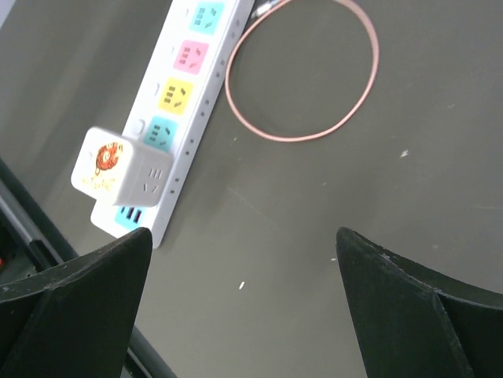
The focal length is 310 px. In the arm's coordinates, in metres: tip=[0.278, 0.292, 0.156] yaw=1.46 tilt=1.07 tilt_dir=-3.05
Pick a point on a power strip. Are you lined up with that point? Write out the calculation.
Power strip: at (182, 82)
Going straight down, the gripper lands at: (298, 237)
Gap right in the picture ≈ -0.105 m
Gap up in the picture ≈ 0.152 m
Picture right, in the arm's axes = (cos(yaw), sin(yaw)) = (cos(1.46), sin(1.46)) = (0.111, 0.994)
Picture up, in the arm's axes = (-sin(yaw), cos(yaw)) = (-0.994, 0.111)
Move = gap right * picture right + gap up * picture up = -0.105 * (0.111, 0.994) + 0.152 * (-0.994, 0.111) = (-0.163, -0.087) m
New position = tip + move = (0.278, 0.292) + (-0.163, -0.087) = (0.115, 0.205) m
Distance to move = sqrt((-0.163)^2 + (-0.087)^2) = 0.185 m
Lined up (within 0.02 m)? 0.185 >= 0.02, so no
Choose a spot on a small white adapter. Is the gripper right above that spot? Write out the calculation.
Small white adapter: at (119, 171)
Going straight down, the gripper lands at: (298, 237)
Gap right in the picture ≈ -0.127 m
Gap up in the picture ≈ 0.051 m
Picture right, in the arm's axes = (cos(yaw), sin(yaw)) = (cos(1.46), sin(1.46)) = (0.111, 0.994)
Picture up, in the arm's axes = (-sin(yaw), cos(yaw)) = (-0.994, 0.111)
Move = gap right * picture right + gap up * picture up = -0.127 * (0.111, 0.994) + 0.051 * (-0.994, 0.111) = (-0.065, -0.121) m
New position = tip + move = (0.278, 0.292) + (-0.065, -0.121) = (0.213, 0.171) m
Distance to move = sqrt((-0.065)^2 + (-0.121)^2) = 0.137 m
Lined up (within 0.02 m)? 0.137 >= 0.02, so no
